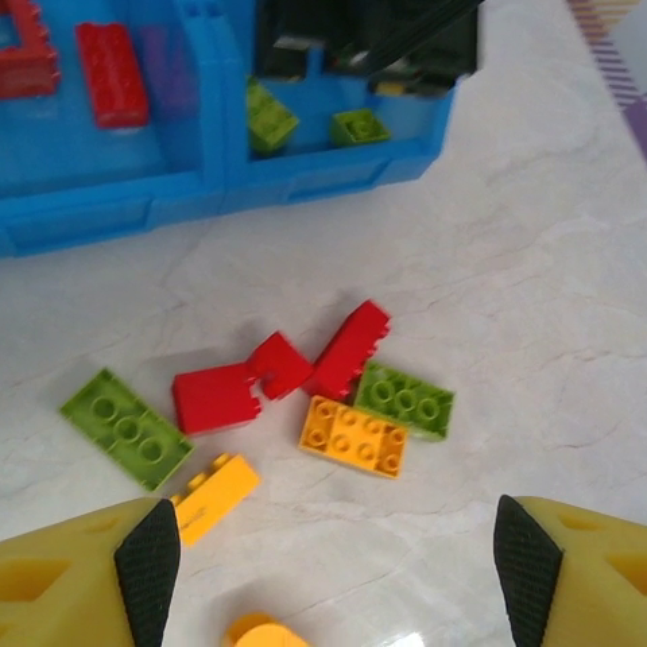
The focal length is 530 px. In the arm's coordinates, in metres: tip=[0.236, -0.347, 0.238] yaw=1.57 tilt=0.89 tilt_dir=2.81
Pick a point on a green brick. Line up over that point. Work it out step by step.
Green brick: pixel (127, 427)
Going straight down, the gripper lands at: (191, 531)
Error right in the image ≈ -0.035 m
Error up in the image ≈ 0.050 m
Image right, in the arm's axes = (cos(yaw), sin(yaw)) = (cos(1.57), sin(1.57)) = (0.001, 1.000)
Image up, in the arm's axes = (-sin(yaw), cos(yaw)) = (-1.000, 0.001)
Move = error right * image right + error up * image up = -0.035 * (0.001, 1.000) + 0.050 * (-1.000, 0.001) = (-0.050, -0.035) m
Target = tip + move = (0.236, -0.347) + (-0.050, -0.035) = (0.186, -0.382) m
Distance to move = sqrt((-0.050)^2 + (-0.035)^2) = 0.061 m
Lined up before the move (within 0.02 m)? 0.061 >= 0.02, so no
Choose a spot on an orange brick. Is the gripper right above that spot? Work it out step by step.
Orange brick: pixel (353, 438)
Going straight down, the gripper lands at: (191, 531)
Error right in the image ≈ 0.090 m
Error up in the image ≈ 0.050 m
Image right, in the arm's axes = (cos(yaw), sin(yaw)) = (cos(1.57), sin(1.57)) = (0.001, 1.000)
Image up, in the arm's axes = (-sin(yaw), cos(yaw)) = (-1.000, 0.001)
Move = error right * image right + error up * image up = 0.090 * (0.001, 1.000) + 0.050 * (-1.000, 0.001) = (-0.050, 0.090) m
Target = tip + move = (0.236, -0.347) + (-0.050, 0.090) = (0.186, -0.257) m
Distance to move = sqrt((-0.050)^2 + 0.090^2) = 0.103 m
Lined up (within 0.02 m)? 0.103 >= 0.02, so no
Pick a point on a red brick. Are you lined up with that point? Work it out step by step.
Red brick: pixel (113, 74)
Going straight down, the gripper lands at: (191, 531)
Error right in the image ≈ -0.070 m
Error up in the image ≈ 0.267 m
Image right, in the arm's axes = (cos(yaw), sin(yaw)) = (cos(1.57), sin(1.57)) = (0.001, 1.000)
Image up, in the arm's axes = (-sin(yaw), cos(yaw)) = (-1.000, 0.001)
Move = error right * image right + error up * image up = -0.070 * (0.001, 1.000) + 0.267 * (-1.000, 0.001) = (-0.267, -0.070) m
Target = tip + move = (0.236, -0.347) + (-0.267, -0.070) = (-0.031, -0.417) m
Distance to move = sqrt((-0.267)^2 + (-0.070)^2) = 0.276 m
Lined up (within 0.02 m)? 0.276 >= 0.02, so no
